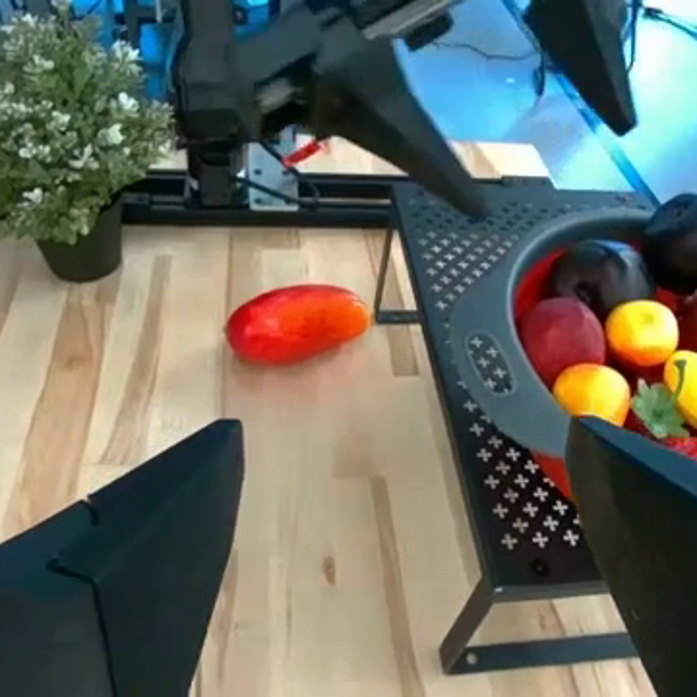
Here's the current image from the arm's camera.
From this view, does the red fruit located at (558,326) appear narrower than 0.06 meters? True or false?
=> True
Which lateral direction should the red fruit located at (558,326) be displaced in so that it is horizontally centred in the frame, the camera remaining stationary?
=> Left
